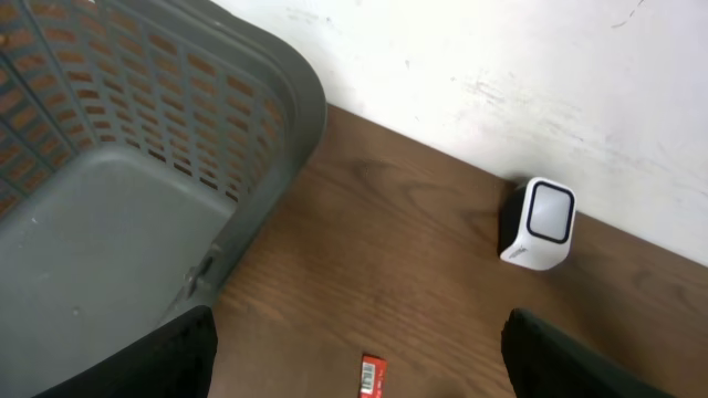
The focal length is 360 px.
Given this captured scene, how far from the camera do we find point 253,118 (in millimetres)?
329

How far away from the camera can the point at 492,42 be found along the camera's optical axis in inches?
17.17

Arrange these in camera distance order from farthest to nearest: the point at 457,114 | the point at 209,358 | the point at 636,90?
the point at 457,114, the point at 636,90, the point at 209,358

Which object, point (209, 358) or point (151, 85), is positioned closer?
point (209, 358)

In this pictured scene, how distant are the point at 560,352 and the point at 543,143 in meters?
0.549

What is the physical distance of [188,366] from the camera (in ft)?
0.268

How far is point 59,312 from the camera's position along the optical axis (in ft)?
1.282

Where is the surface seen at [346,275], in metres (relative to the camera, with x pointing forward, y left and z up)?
(0.487, 0.014, -0.103)

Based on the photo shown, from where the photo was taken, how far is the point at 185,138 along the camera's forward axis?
0.409m

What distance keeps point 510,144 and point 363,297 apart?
13.11 inches

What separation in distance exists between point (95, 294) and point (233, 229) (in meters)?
0.304

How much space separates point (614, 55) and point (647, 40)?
31 mm

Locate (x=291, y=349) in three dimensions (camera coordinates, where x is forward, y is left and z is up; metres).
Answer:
(0.430, 0.078, -0.181)

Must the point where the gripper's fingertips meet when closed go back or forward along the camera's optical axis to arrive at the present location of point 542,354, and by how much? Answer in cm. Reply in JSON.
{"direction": "back", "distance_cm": 2.0}

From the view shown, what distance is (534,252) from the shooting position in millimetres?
528

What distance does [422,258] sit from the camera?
52.9 cm

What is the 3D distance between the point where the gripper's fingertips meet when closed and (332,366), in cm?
38.0

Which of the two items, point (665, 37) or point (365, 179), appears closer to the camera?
point (665, 37)

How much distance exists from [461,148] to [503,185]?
0.103 metres

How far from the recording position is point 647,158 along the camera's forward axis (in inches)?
20.23

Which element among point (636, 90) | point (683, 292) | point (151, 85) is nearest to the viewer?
point (151, 85)

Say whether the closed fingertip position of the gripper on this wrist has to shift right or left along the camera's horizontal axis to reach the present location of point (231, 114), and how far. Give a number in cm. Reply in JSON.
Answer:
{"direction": "left", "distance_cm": 11.7}

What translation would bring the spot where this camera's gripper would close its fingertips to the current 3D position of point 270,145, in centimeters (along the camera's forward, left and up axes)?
(23.8, 7.9, 8.4)

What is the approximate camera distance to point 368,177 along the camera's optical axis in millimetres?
564

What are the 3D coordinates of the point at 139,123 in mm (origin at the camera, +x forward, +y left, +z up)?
(423, 257, 90)

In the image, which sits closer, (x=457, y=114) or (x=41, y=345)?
(x=41, y=345)

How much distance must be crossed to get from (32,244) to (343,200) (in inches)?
14.92
